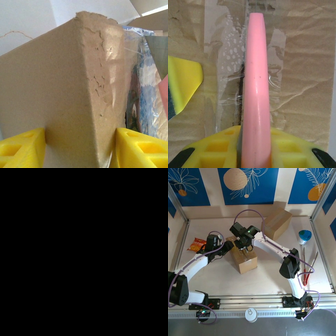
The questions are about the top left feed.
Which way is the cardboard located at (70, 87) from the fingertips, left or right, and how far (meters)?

0.005 meters to the left to line up with the cardboard located at (70, 87).

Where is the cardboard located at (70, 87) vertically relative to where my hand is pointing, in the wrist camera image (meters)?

Should be 0.041 meters up.

